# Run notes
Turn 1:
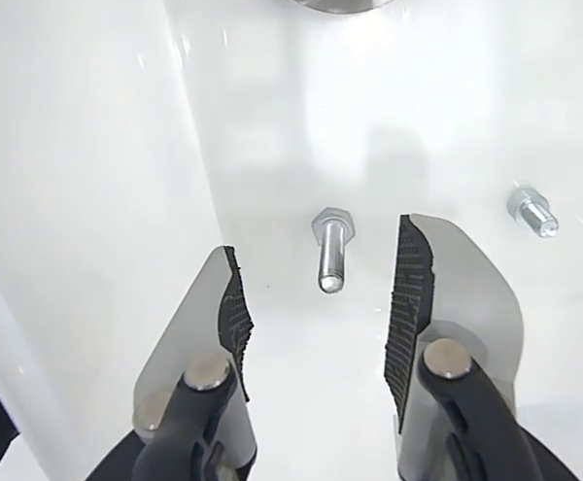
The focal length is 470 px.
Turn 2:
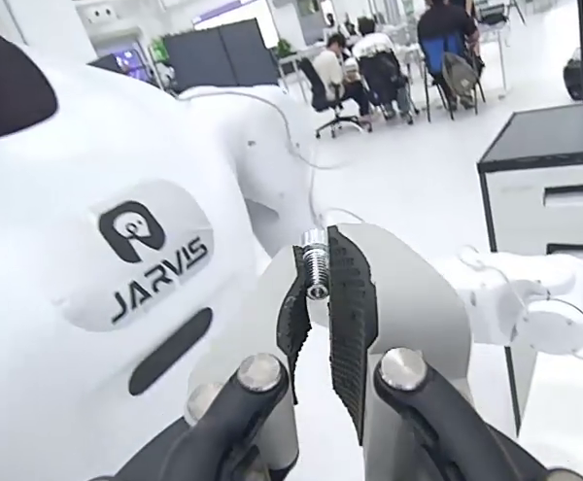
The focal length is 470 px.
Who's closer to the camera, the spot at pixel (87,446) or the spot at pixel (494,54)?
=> spot at pixel (87,446)
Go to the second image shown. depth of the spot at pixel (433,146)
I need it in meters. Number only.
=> 4.192
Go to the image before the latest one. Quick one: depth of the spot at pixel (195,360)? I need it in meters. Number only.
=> 0.092
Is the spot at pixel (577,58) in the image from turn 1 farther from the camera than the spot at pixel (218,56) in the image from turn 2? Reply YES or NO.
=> NO.
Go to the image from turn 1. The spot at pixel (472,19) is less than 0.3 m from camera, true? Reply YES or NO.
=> YES.
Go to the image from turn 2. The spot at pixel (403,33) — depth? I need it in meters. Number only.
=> 5.720
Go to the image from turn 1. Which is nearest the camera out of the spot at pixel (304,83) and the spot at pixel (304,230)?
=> spot at pixel (304,83)
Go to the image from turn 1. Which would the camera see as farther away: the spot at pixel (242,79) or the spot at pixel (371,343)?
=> spot at pixel (371,343)
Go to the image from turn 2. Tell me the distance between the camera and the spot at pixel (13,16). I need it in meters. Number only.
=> 4.528
